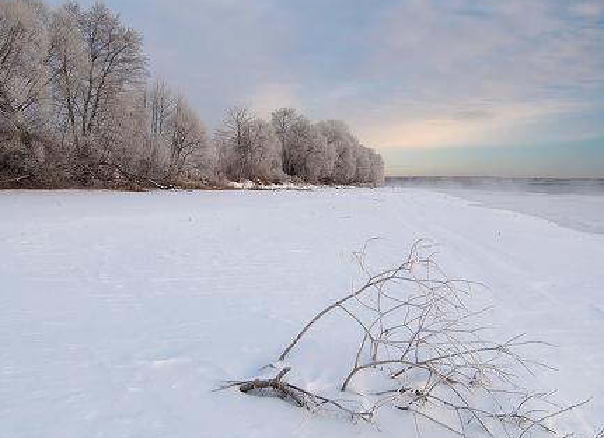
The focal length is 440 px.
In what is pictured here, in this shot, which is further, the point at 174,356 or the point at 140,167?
the point at 140,167

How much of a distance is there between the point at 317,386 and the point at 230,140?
53721mm

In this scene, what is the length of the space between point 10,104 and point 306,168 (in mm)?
43568

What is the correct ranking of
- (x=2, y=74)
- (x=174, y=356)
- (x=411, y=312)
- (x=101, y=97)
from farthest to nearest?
(x=101, y=97), (x=2, y=74), (x=411, y=312), (x=174, y=356)

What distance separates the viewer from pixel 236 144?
54.9 meters

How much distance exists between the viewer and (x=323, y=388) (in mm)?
3627

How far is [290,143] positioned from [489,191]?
26016mm

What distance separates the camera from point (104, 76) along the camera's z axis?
93.9 feet

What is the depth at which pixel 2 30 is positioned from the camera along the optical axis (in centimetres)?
2228

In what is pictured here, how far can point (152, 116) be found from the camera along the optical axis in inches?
1555

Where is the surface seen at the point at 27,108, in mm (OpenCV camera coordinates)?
(-15003, -6074, 22901)

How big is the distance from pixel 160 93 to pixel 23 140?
20.6 m

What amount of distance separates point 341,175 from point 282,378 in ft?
227

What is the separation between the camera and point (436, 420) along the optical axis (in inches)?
130

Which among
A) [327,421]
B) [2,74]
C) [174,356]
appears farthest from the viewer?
[2,74]

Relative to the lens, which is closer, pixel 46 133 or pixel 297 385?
pixel 297 385

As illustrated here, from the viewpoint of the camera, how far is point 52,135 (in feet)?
80.3

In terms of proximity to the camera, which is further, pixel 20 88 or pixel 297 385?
pixel 20 88

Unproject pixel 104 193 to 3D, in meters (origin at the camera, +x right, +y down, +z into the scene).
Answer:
(-10.37, -1.34, 22.14)

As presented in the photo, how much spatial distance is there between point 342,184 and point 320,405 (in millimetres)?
70626

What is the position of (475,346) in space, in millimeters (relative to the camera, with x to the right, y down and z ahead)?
(1848, 1379, 4890)

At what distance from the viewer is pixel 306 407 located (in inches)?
128

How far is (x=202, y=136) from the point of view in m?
41.4
